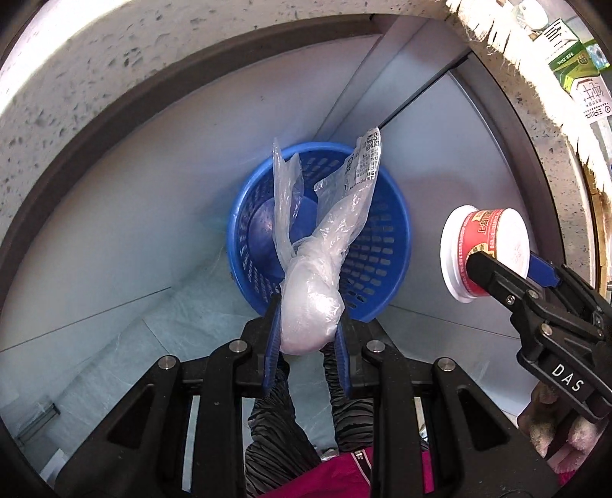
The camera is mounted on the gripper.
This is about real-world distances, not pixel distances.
[request] Measure how far the point at (201,320) and the point at (268,121) are from each other. Answer in a sentence.
[reply] As the crow flies, the point at (201,320) to the point at (268,121) is 76.7cm.
[request] What's the camera depth reading for the point at (201,320)? Answer in a sentence.
[reply] The distance from the camera to the point at (201,320) is 74.9cm.
[request] Could you check which is nearer to the camera, the point at (268,121) or the point at (507,299)? Answer in a sentence.
[reply] In the comparison between the point at (268,121) and the point at (507,299), the closer to the camera is the point at (507,299).
[request] What is the distance between the point at (329,56) and the point at (228,315), measured point to point? Answer in a sentence.
[reply] The point at (228,315) lies at a distance from the point at (329,56) of about 81.2cm.
[request] Can you see whether the point at (485,276) or the point at (329,56) is farther from the camera? Answer in a sentence.
[reply] Measured from the camera, the farther of the point at (485,276) and the point at (329,56) is the point at (329,56).
[request] ok so the point at (393,149) and the point at (228,315), which one is further away from the camera in this shot
Answer in a sentence.
[reply] As for the point at (393,149) and the point at (228,315), the farther away is the point at (228,315).
